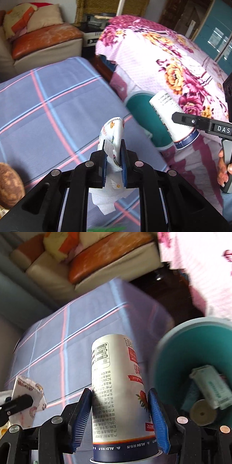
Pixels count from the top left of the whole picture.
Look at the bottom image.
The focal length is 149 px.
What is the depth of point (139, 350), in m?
0.257
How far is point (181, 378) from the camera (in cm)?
39.4
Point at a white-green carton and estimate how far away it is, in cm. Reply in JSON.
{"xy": [212, 388], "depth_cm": 33.4}
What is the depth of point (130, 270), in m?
0.886
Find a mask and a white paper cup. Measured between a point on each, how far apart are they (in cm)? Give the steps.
Mask: at (25, 386), depth: about 16.2 cm
White paper cup: at (114, 364), depth: about 12.2 cm
Offset in the image plane: about 12.3 cm
Depth offset = 16.2 - 12.2 = 4.0 cm
Total distance = sqrt(offset in the image plane^2 + depth offset^2) = sqrt(12.3^2 + 4.0^2) = 12.9 cm
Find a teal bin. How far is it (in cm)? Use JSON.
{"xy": [219, 344], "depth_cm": 29.0}
